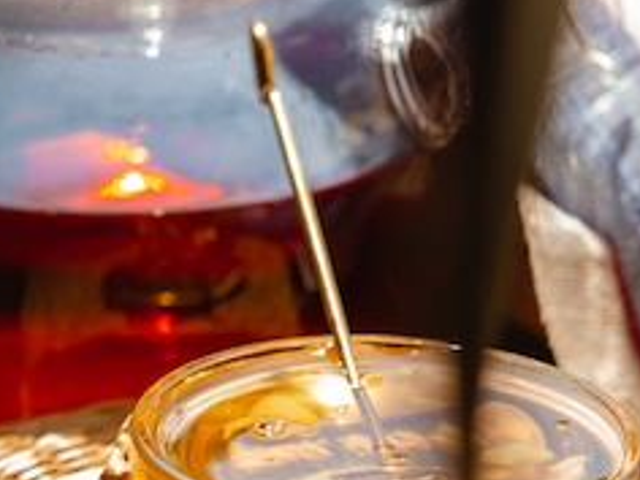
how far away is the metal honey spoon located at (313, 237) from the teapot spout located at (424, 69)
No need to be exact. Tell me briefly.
roughly 8 centimetres
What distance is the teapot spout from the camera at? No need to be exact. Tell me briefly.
Somewhere near 70 centimetres.
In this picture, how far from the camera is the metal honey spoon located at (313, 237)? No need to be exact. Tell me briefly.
About 64 centimetres from the camera.
